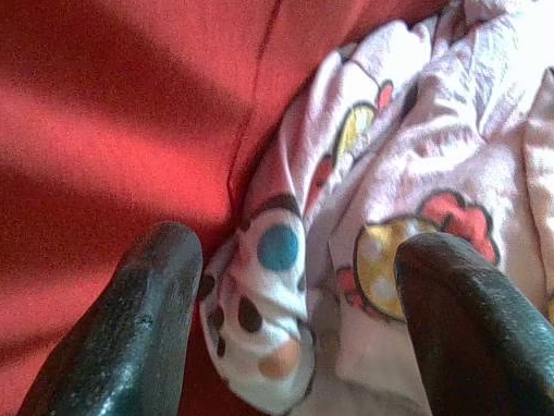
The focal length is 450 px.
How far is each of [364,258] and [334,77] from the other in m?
0.136

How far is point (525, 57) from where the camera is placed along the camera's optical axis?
13.85 inches

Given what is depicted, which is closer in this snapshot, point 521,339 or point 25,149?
point 521,339

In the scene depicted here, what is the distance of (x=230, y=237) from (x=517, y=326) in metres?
0.230

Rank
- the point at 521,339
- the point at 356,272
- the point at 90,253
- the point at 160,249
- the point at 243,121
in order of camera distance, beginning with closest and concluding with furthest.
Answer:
1. the point at 521,339
2. the point at 160,249
3. the point at 90,253
4. the point at 243,121
5. the point at 356,272

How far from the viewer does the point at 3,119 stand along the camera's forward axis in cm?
8.8

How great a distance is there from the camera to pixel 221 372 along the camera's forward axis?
265 mm

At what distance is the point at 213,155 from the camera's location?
0.212 m

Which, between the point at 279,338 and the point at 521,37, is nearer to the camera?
the point at 279,338

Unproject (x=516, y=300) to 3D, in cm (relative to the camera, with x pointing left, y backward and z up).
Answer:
(-3.7, -6.9, -1.4)

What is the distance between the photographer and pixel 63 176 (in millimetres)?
112

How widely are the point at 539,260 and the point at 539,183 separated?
0.169 feet

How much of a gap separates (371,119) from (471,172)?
7.7 cm

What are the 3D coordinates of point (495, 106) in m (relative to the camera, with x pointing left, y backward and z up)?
(-0.155, -0.318, 0.072)

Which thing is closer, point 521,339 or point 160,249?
point 521,339

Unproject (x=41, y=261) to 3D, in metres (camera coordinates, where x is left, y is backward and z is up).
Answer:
(0.069, -0.126, -0.016)

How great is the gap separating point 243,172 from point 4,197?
18.6 centimetres

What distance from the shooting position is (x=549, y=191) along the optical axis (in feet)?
0.887

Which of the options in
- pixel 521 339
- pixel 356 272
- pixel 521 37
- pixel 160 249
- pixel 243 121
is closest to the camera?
pixel 521 339

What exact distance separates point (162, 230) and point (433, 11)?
0.467 meters

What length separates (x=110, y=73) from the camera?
11.1 centimetres

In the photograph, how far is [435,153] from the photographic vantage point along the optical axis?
11.99 inches

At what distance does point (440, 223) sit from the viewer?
0.892 ft
